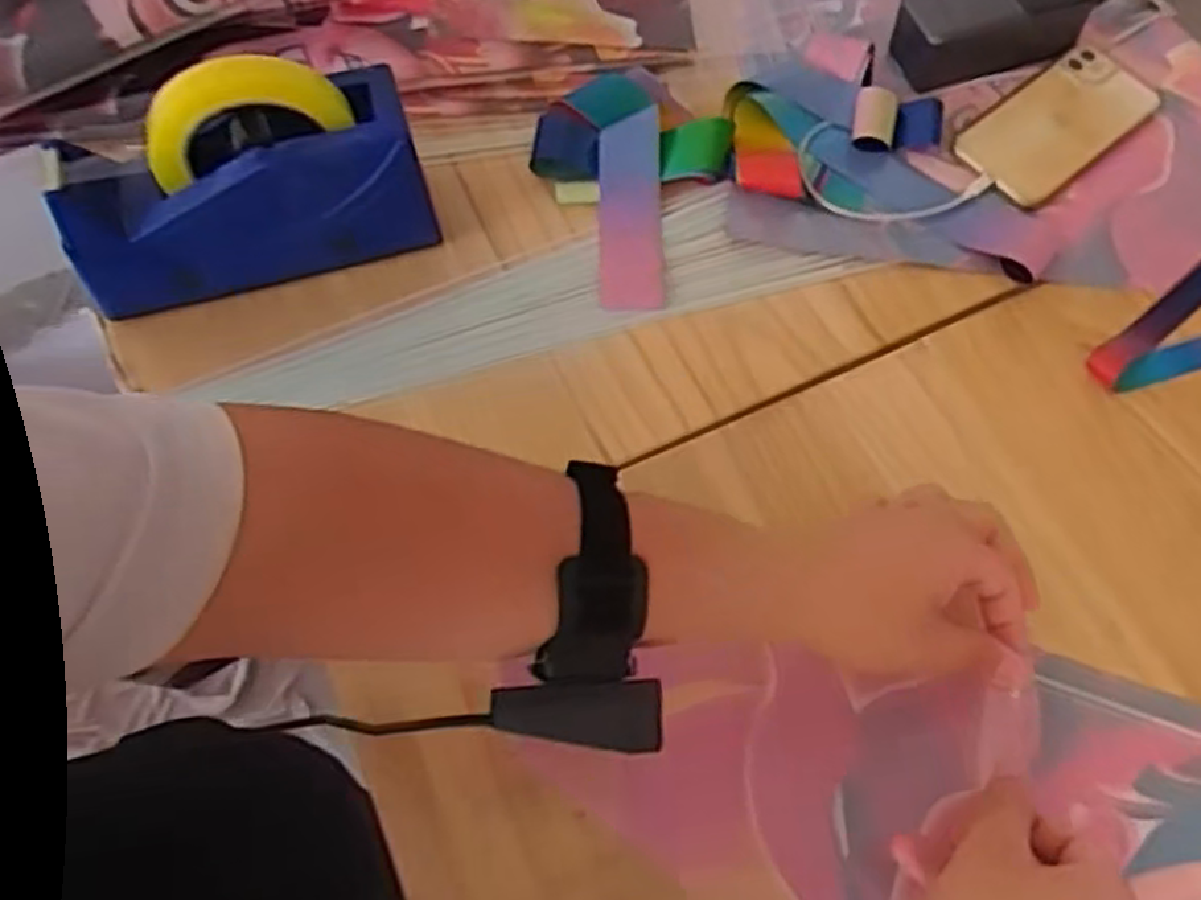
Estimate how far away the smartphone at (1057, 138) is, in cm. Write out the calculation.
Opposite edges: (989, 180), (1124, 68)
Real span parallel to the image plane ≈ 12.3 cm
Span in pixels = √((1124 − 989)² + (180 − 68)²) = 175 px
Focal length ≈ 1020 px
Distance = focal length × real span / span in pixels = 1020 × 12.3 / 175 = 71.7 cm
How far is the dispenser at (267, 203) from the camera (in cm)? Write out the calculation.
Opposite edges: (49, 216), (410, 130)
Real span parallel to the image plane ≈ 21.4 cm
Span in pixels = √((410 − 49)² + (216 − 130)²) = 371 px
Distance = focal length × real span / span in pixels = 1020 × 21.4 / 371 = 58.8 cm
